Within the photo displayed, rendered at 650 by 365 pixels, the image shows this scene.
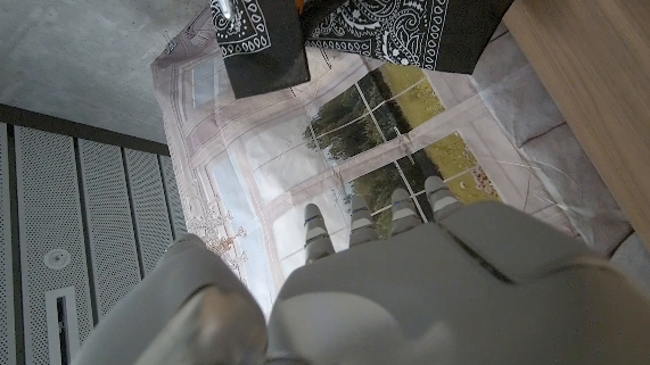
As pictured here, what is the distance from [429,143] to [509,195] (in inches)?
5.98

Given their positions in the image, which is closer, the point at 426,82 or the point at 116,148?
the point at 426,82

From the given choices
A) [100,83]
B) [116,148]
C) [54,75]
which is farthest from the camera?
[116,148]

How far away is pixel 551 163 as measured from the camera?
41.4 cm

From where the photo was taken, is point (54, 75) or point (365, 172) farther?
point (54, 75)

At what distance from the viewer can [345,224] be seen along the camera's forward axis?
1.552ft

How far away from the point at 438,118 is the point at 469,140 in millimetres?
67

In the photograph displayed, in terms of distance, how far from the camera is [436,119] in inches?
19.36

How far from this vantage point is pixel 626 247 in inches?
14.72

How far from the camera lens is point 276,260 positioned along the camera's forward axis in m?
0.526

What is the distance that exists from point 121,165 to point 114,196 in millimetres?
166

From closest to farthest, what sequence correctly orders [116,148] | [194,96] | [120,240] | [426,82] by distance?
[426,82]
[194,96]
[120,240]
[116,148]

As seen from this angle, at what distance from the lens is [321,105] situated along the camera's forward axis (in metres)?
0.586

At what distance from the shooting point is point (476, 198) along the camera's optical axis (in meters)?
0.434

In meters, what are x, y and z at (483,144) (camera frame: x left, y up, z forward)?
(-0.284, 0.062, 0.455)

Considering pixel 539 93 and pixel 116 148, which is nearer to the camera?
pixel 539 93

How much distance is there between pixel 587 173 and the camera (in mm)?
400

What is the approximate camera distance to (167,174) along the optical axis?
1545 millimetres

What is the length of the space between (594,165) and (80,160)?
1.728 m

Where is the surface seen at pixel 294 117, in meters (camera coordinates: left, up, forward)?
(0.072, 0.140, 0.593)

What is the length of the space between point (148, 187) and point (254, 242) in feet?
3.827

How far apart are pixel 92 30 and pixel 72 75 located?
0.241 metres

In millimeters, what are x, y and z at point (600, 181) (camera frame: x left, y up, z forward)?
(-430, 2, 395)
